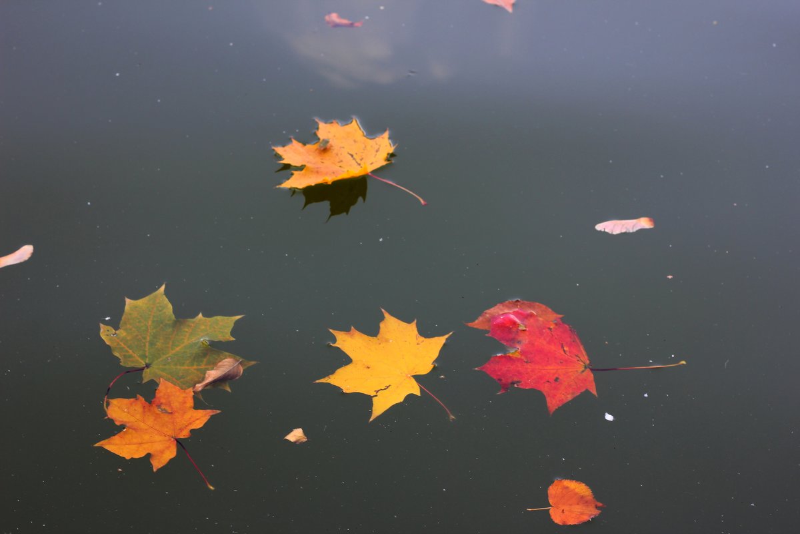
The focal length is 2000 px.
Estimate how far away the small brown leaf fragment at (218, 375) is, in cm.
160.1
